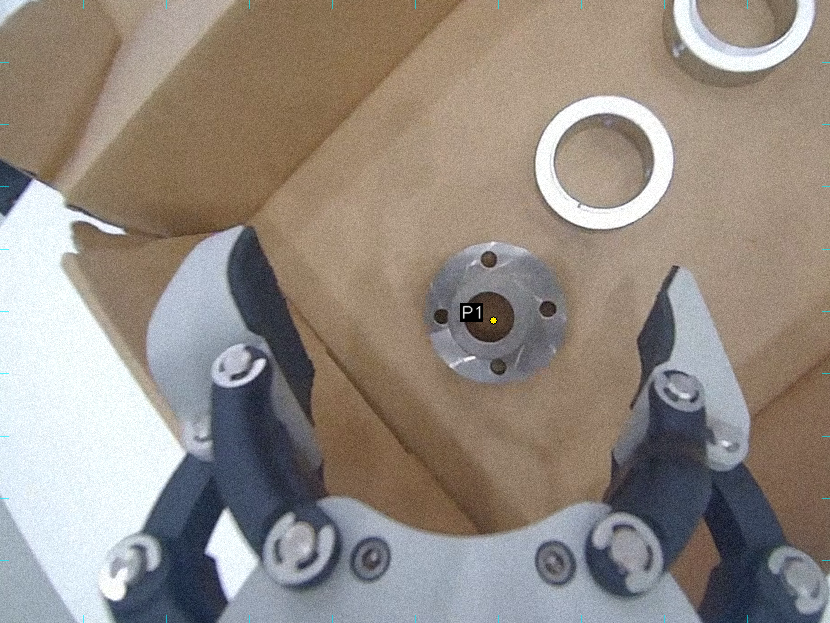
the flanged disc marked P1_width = 5.4 centimetres.
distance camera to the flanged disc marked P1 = 17.5 centimetres.
